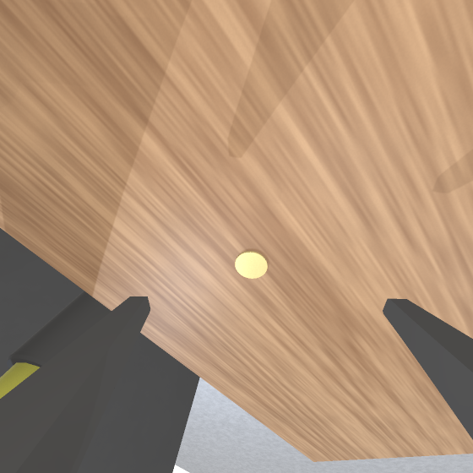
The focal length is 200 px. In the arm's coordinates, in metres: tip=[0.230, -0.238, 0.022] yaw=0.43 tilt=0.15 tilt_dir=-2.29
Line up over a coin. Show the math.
Coin: pixel (251, 264)
Where the gripper would land: (267, 245)
Gap right in the picture: about -0.011 m
Gap up in the picture: about -0.016 m
Picture right, in the arm's axes = (cos(yaw), sin(yaw)) = (cos(0.43), sin(0.43)) = (0.909, 0.417)
Picture up, in the arm's axes = (-sin(yaw), cos(yaw)) = (-0.417, 0.909)
Move = gap right * picture right + gap up * picture up = -0.011 * (0.909, 0.417) + (-0.016) * (-0.417, 0.909) = (-0.003, -0.019) m
Goal = tip + move = (0.230, -0.238) + (-0.003, -0.019) = (0.227, -0.257) m
Length of the move = sqrt((-0.003)^2 + (-0.019)^2) = 0.019 m
Already lined up (within 0.02 m)? 0.019 < 0.02, so yes
